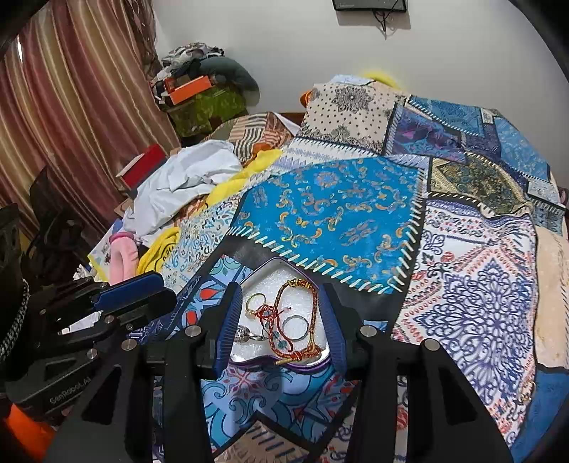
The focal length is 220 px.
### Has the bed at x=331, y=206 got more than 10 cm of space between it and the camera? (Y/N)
Y.

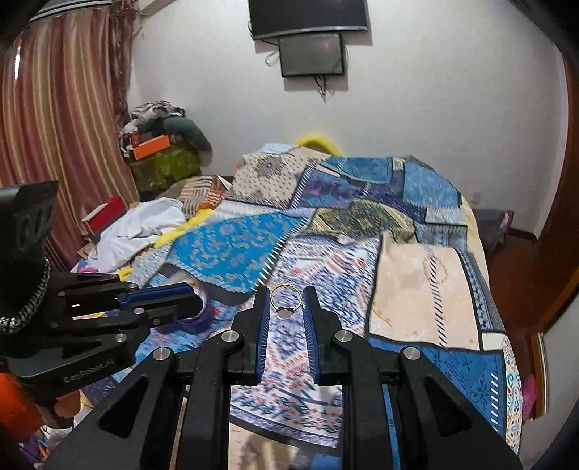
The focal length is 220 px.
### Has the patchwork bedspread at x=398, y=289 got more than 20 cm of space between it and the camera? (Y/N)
Y.

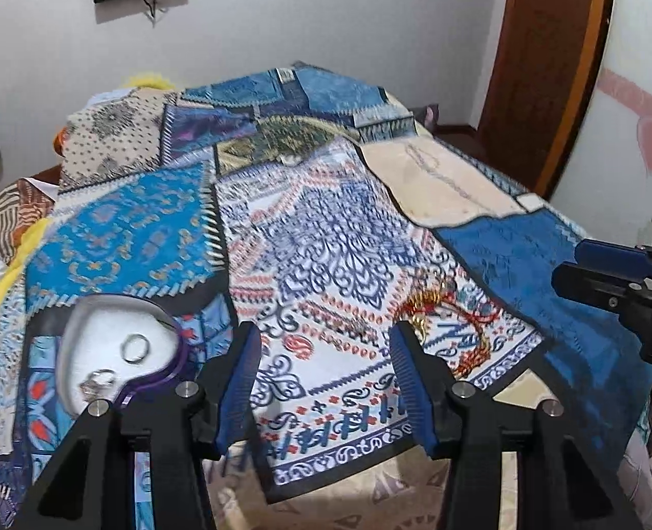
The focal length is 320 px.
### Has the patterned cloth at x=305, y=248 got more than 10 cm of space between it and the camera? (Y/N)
Y.

